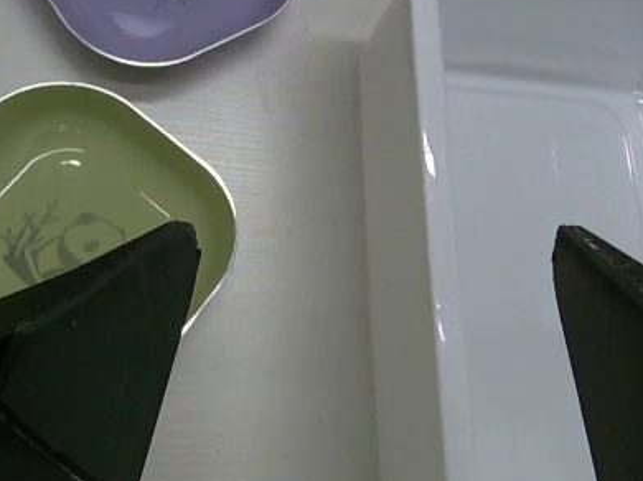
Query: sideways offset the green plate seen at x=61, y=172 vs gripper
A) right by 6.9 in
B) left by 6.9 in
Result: B
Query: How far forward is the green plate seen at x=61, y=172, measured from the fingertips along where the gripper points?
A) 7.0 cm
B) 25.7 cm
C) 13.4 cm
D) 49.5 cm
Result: C
